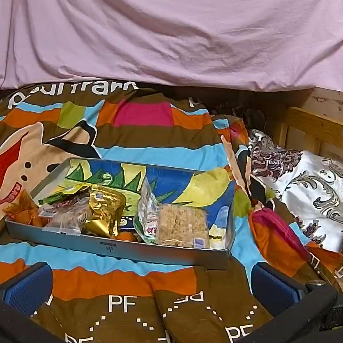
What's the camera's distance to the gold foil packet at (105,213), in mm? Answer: about 469 millimeters
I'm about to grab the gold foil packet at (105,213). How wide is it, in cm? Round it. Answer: about 5 centimeters
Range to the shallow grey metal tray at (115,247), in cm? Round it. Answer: about 42 centimeters
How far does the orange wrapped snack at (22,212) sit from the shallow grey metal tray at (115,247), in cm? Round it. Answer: about 17 centimeters
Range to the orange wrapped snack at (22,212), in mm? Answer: about 460 millimeters
